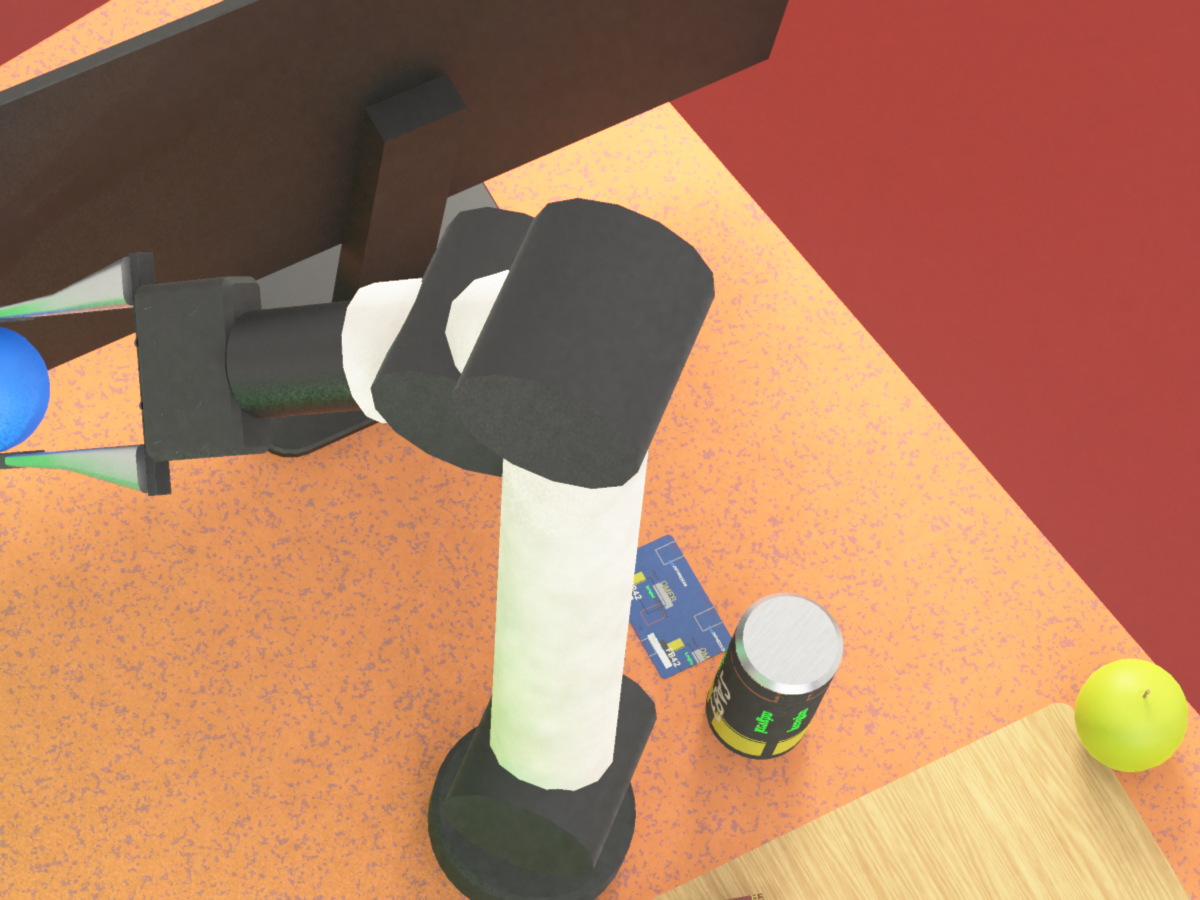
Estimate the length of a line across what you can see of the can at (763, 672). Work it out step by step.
Actual size ~ 6.4 cm
Edge pixels: (725, 655), (822, 698)
Size in pixels = sqrt((822 - 725)**2 + (698 - 655)**2) = 106 px
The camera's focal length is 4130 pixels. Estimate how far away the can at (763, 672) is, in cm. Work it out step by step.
Distance from the camera = focal length * actual size / size in pixels = 4130 * 6.4 / 106 = 249.4 cm
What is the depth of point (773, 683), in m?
2.478
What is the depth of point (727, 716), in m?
2.548
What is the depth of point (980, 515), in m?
2.679
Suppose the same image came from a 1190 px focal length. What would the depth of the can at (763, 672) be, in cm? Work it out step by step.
Distance from the camera = focal length * actual size / size in pixels = 1190 * 6.4 / 106 = 71.8 cm
